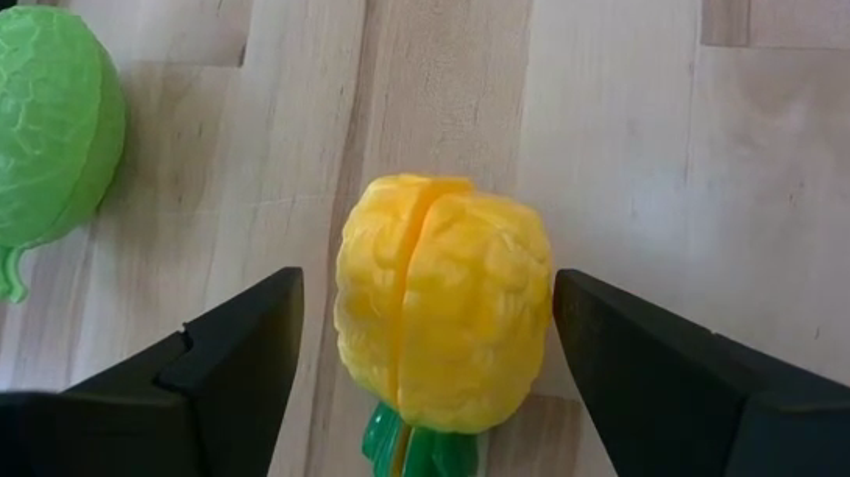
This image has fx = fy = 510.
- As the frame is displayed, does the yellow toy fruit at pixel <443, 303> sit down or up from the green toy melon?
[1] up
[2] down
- 2
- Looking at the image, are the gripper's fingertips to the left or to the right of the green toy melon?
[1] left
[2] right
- 2
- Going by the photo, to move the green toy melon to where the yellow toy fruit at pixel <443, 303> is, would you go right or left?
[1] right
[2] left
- 1
